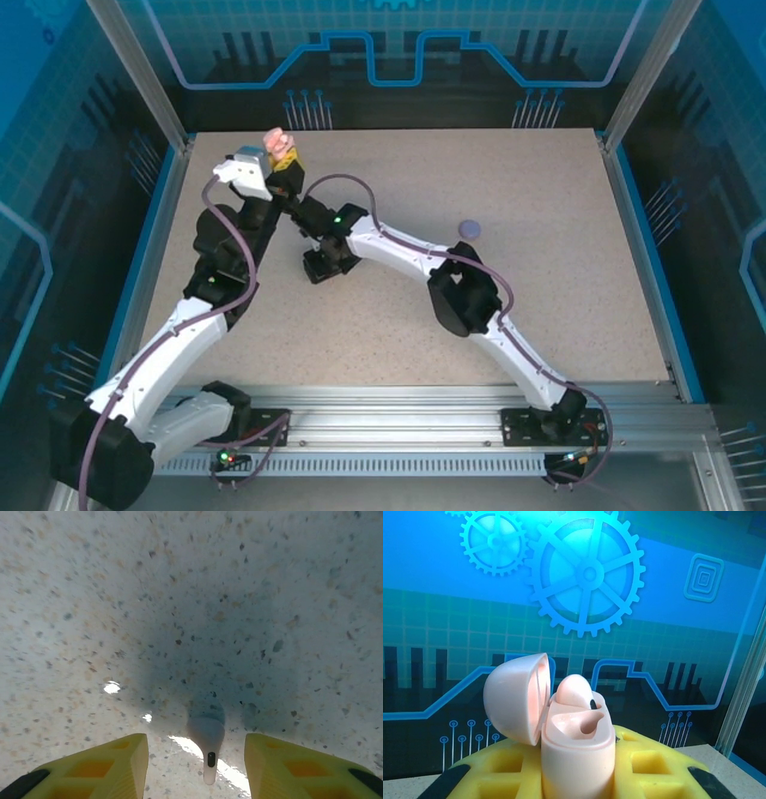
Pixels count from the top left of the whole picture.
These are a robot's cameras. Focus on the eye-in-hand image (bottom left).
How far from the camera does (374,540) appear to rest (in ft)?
0.27

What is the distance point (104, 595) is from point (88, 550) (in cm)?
2.1

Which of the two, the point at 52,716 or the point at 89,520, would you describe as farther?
the point at 52,716

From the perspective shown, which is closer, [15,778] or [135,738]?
[135,738]

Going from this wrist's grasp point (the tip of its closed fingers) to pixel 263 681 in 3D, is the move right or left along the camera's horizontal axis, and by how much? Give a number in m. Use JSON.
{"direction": "right", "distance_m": 0.028}

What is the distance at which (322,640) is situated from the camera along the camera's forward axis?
0.300 feet

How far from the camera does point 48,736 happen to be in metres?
0.12

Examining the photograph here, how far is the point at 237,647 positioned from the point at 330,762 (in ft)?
0.17

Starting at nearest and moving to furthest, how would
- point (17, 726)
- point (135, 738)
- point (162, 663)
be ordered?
point (135, 738)
point (162, 663)
point (17, 726)

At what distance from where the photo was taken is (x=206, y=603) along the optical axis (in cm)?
9.7

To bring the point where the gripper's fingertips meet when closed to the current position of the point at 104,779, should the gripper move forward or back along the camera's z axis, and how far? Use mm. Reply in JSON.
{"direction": "back", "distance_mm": 34}

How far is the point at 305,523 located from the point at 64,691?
0.13 metres

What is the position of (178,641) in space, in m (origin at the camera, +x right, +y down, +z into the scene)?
(-0.006, -0.007, 0.102)

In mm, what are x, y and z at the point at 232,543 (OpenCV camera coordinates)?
(16, -45, 91)

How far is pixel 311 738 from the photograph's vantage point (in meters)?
0.10

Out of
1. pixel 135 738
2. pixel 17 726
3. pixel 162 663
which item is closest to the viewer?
pixel 135 738

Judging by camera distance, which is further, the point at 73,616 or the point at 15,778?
the point at 15,778

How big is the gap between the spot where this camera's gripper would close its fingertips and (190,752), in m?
0.02

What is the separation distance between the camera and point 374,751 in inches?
3.73

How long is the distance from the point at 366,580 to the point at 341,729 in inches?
2.33

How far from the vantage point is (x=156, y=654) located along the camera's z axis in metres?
0.10

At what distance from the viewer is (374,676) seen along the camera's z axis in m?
0.09

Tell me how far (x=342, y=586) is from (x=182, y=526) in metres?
0.07

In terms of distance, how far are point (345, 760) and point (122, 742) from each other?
2.75 inches

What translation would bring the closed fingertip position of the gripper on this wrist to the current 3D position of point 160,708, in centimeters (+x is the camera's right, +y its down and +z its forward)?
(-1.6, -1.1, 1.5)

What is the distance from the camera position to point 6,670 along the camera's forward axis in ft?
0.40

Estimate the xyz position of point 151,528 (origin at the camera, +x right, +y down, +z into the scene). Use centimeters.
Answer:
(-1.7, -5.3, 9.6)
